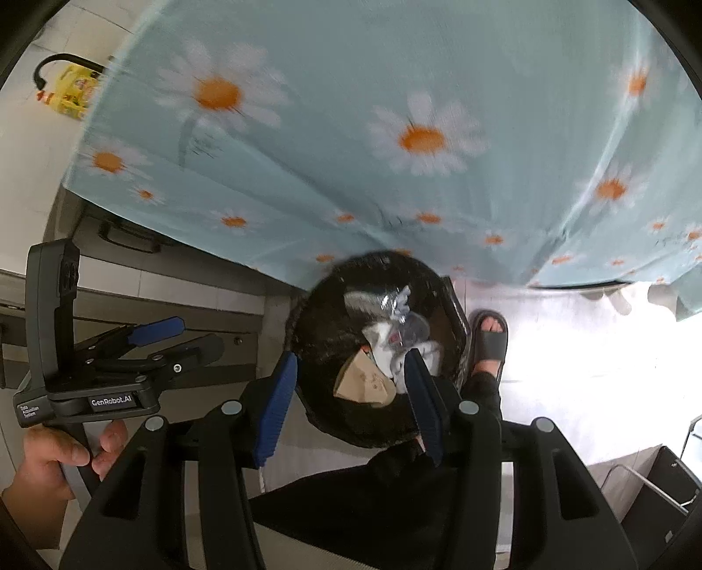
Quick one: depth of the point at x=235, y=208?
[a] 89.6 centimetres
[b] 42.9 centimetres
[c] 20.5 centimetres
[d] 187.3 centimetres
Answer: [c] 20.5 centimetres
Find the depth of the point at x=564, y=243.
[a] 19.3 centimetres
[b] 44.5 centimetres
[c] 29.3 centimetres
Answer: [a] 19.3 centimetres
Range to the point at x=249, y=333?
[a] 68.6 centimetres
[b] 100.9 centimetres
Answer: [b] 100.9 centimetres
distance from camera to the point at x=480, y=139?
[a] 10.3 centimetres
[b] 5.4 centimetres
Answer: [a] 10.3 centimetres
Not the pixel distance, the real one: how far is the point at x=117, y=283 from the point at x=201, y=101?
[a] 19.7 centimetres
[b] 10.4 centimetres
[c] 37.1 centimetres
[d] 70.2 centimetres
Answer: [d] 70.2 centimetres
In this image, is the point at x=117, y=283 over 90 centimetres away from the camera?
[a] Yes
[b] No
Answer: [b] No
